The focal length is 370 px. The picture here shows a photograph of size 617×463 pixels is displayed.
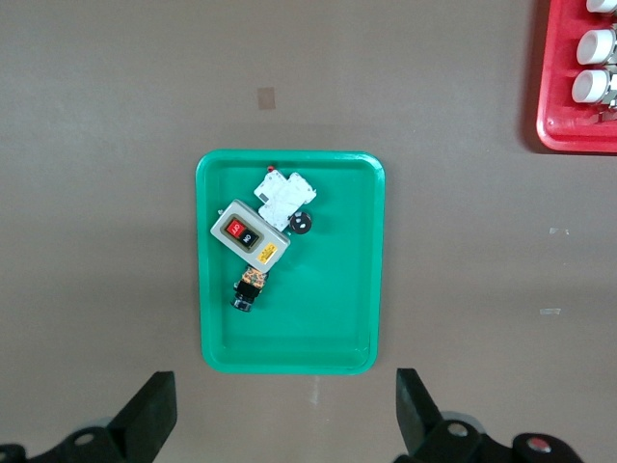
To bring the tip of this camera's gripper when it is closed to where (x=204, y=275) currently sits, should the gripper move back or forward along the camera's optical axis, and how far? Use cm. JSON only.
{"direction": "forward", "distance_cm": 37.5}

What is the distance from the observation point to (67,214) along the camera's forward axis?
21.86 inches

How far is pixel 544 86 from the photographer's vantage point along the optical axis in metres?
0.505

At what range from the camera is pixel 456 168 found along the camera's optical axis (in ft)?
1.778

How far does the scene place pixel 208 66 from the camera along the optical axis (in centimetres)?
51.8

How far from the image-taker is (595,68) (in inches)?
19.75

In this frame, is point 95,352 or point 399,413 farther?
point 95,352

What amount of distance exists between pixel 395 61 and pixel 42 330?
2.212ft

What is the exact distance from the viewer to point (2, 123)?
0.533 meters

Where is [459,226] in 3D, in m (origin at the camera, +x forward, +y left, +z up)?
(0.557, -0.221, 0.014)

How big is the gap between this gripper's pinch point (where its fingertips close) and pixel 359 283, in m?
0.414

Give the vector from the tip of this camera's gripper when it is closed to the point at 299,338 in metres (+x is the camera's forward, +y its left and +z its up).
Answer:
(0.422, 0.009, -0.098)

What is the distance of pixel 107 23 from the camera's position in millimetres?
509

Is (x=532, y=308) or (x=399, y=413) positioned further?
(x=532, y=308)

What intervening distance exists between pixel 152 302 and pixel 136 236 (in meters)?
0.105

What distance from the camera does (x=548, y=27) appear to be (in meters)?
0.495

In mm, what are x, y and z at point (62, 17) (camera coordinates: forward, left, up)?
(508, 342, 298)

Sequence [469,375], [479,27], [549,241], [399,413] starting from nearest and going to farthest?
[399,413]
[479,27]
[549,241]
[469,375]

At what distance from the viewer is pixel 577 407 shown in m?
0.608

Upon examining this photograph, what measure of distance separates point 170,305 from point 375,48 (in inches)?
19.04

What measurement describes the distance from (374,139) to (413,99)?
3.00 inches

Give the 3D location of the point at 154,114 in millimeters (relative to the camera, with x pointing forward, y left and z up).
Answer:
(530, 224, 173)

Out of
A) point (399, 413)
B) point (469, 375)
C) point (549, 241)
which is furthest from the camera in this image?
point (469, 375)

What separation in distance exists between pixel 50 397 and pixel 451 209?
0.707 meters

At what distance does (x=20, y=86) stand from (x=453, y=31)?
0.611 meters

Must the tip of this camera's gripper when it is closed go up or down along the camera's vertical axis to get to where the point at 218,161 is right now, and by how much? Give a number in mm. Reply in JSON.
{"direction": "up", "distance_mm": 166}

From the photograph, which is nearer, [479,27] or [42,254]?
[479,27]
